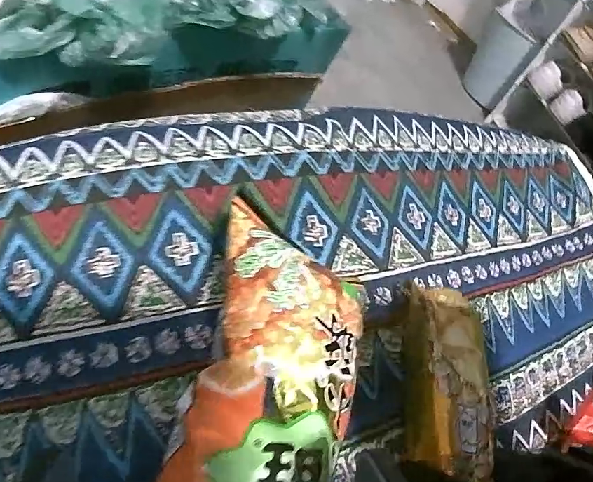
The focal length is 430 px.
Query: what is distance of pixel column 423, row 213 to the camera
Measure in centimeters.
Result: around 25.9 centimeters
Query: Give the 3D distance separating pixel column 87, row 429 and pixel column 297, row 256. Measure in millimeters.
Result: around 106 millimeters
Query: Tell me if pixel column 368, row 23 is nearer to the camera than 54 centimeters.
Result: nope
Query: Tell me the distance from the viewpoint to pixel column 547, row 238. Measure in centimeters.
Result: around 30.2 centimeters
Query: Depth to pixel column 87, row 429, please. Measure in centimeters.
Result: around 13.8 centimeters
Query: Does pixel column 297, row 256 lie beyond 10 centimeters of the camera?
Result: yep
